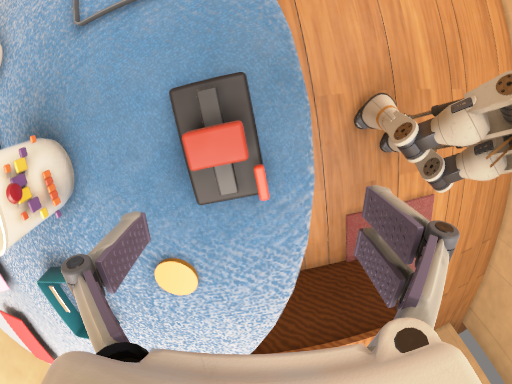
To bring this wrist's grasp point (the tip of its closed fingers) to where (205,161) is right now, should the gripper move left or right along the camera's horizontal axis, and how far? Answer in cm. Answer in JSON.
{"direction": "left", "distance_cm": 4.4}

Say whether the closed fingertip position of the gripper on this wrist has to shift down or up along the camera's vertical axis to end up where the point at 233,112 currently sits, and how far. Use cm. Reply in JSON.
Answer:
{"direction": "up", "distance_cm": 9.6}

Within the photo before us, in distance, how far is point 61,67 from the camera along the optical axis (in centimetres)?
19.9

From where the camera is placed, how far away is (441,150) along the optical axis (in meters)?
0.991

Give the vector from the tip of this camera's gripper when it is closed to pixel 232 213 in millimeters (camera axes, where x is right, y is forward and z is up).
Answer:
(-26, 143, -6)

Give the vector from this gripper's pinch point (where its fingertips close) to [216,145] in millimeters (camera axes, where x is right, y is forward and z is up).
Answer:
(-34, 79, 59)

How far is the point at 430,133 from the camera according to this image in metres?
0.496

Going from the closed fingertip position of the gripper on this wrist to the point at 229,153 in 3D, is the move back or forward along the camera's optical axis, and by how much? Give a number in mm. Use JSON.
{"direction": "forward", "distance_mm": 82}

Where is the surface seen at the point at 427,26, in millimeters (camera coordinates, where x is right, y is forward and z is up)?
(825, 766, 796)

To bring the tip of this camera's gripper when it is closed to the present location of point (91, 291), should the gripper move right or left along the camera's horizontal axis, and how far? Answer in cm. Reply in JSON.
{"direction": "left", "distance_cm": 5.5}

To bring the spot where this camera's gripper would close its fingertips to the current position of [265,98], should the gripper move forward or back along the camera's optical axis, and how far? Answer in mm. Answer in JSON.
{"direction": "forward", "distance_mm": 100}

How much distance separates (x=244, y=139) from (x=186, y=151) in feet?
0.175

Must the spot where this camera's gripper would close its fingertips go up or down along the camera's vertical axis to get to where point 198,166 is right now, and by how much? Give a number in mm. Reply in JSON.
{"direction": "up", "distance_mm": 41}

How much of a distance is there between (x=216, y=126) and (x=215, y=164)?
34mm

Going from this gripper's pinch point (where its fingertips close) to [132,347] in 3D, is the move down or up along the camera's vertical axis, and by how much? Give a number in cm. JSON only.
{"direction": "down", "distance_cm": 2.0}

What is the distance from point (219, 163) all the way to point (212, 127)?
33 mm

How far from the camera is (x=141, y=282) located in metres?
0.308

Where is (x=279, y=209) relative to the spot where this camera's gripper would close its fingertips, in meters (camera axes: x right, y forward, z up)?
(0.027, 0.143, -0.001)

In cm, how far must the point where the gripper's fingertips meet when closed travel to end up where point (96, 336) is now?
9.3

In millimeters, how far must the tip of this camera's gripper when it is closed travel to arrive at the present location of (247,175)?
127
